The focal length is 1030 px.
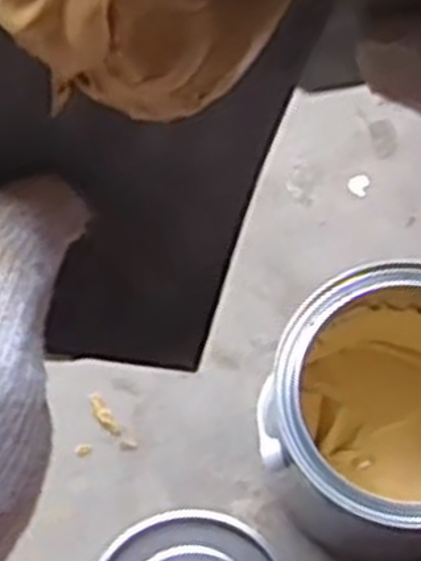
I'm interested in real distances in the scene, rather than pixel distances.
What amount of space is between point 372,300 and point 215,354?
134 millimetres

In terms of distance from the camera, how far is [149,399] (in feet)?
2.399

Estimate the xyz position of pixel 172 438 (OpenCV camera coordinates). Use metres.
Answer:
(-0.027, 0.112, 0.721)

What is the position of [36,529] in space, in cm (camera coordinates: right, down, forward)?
(-11.9, 17.0, 69.4)

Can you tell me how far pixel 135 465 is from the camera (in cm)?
71.6

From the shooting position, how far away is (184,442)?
720mm

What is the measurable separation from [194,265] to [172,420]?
1.514 ft

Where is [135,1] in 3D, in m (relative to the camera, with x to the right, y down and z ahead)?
(-0.014, -0.051, 0.195)

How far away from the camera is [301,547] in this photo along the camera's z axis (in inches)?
27.06

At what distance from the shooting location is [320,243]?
0.761m

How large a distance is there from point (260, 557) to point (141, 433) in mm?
121

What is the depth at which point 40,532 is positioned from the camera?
0.695m

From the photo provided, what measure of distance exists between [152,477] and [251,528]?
0.259ft

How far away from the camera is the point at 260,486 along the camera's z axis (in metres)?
0.700

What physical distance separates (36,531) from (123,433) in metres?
0.090

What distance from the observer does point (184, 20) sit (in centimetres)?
19.7

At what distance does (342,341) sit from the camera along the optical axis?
72.6 centimetres
